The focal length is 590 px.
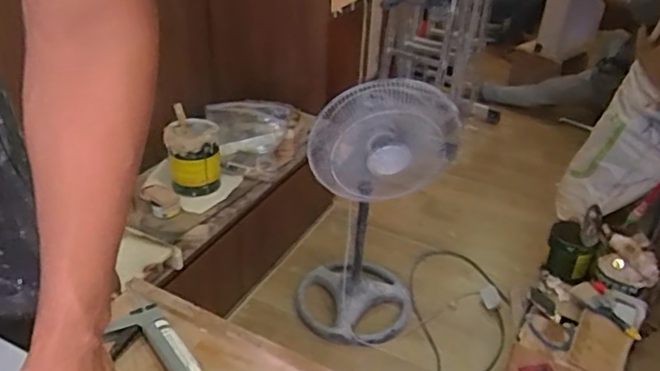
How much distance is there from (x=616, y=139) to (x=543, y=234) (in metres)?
0.410

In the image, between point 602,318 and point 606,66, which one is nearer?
point 602,318

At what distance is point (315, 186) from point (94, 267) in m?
1.741

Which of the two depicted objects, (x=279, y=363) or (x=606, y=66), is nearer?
(x=279, y=363)

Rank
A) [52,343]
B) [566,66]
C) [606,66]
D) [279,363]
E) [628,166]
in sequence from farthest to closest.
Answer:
[566,66] → [606,66] → [628,166] → [279,363] → [52,343]

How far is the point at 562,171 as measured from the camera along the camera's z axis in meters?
2.396

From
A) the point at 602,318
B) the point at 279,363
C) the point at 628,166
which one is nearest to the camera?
the point at 279,363

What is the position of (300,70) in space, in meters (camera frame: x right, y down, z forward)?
(-0.097, -0.372, 1.902)

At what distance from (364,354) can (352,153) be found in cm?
67.6

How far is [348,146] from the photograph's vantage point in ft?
4.806

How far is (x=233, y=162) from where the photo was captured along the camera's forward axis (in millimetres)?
1843

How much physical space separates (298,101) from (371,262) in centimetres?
63.8

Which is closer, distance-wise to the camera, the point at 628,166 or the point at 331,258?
the point at 628,166

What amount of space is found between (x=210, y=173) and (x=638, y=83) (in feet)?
4.126

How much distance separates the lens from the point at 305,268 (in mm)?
2116

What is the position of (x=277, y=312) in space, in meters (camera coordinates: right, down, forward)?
(-0.173, 0.421, 1.944)

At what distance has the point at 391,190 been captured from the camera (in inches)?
82.40

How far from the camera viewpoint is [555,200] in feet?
7.422

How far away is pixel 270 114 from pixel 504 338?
1.004 m

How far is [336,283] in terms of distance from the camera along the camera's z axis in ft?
6.413

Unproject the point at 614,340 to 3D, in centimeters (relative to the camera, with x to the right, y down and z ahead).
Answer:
(75.3, 41.0, 155.1)

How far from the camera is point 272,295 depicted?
199.5 centimetres

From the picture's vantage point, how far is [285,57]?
1878mm
